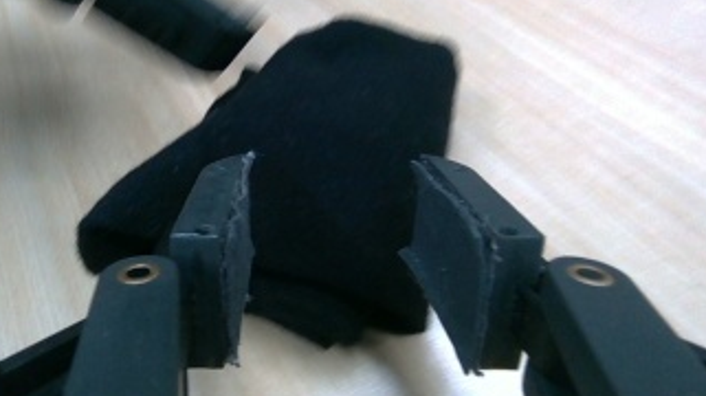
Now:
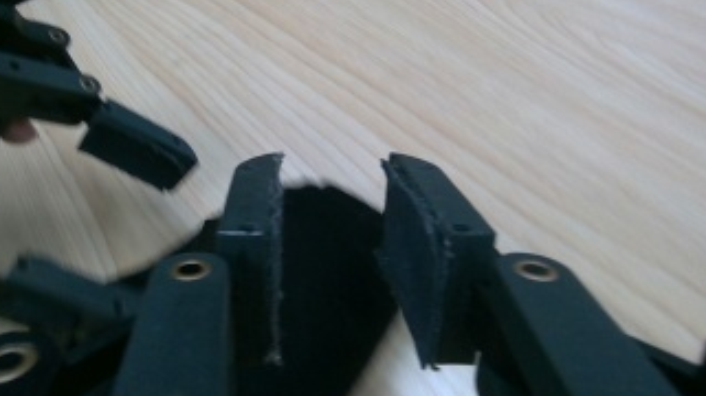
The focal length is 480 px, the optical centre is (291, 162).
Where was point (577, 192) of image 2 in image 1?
out of view
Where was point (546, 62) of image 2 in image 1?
out of view
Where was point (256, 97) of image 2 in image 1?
out of view
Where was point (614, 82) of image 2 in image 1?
out of view
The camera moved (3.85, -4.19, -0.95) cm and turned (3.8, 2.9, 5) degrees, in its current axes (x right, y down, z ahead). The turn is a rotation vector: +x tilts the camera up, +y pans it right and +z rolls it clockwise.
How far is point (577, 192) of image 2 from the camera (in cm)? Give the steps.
Match in image 1: out of view, so can't triangulate
Depth by eye ≈ 18.1 cm
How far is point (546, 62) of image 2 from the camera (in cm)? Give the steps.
Match in image 1: out of view, so can't triangulate
Depth by eye ≈ 22.9 cm
